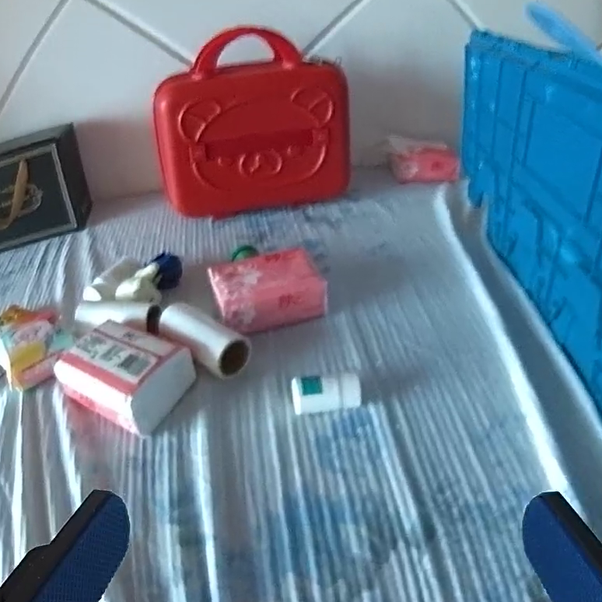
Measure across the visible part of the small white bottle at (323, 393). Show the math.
Actual size ~ 6.3 cm
Edge pixels: (291, 396), (361, 390)
Apparent size = sqrt((361 - 291)**2 + (396 - 390)**2) = 70 px
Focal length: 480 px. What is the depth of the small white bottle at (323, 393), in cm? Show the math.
Distance = focal length * actual size / apparent size = 480 * 6.3 / 70 = 43.2 cm
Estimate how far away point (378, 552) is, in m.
0.338
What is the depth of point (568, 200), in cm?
34.9
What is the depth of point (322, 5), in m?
0.684
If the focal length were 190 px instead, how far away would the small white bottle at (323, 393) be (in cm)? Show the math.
Distance = focal length * actual size / apparent size = 190 * 6.3 / 70 = 17.1 cm
